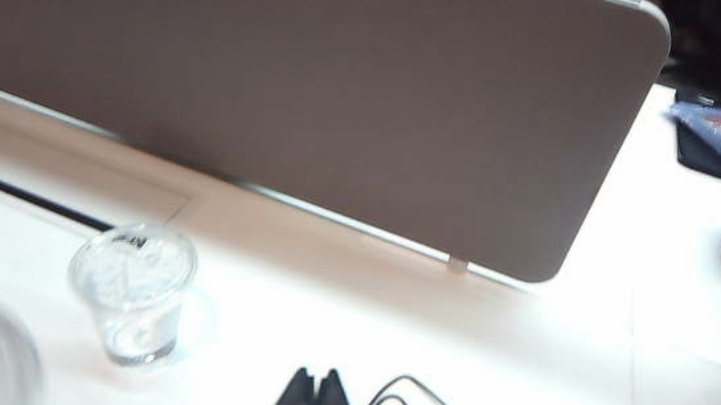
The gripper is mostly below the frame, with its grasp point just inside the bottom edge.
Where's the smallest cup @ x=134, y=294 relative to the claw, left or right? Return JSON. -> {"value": "left"}
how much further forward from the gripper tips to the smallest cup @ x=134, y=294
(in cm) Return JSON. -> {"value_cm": 27.6}
